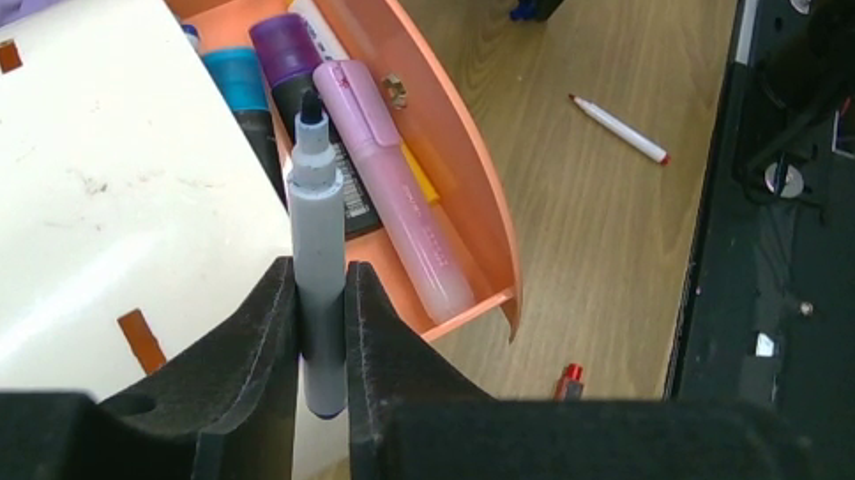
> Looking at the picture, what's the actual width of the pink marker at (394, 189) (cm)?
1.9 cm
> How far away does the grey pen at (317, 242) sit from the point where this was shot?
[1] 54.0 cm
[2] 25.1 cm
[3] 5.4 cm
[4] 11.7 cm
[4] 11.7 cm
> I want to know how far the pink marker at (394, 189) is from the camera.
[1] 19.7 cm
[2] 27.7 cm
[2] 27.7 cm
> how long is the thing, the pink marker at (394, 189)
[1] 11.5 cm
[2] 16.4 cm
[1] 11.5 cm
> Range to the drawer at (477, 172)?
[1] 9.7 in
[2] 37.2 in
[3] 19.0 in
[1] 9.7 in
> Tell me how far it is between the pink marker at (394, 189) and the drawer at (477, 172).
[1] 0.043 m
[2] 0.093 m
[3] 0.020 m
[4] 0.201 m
[1] 0.043 m
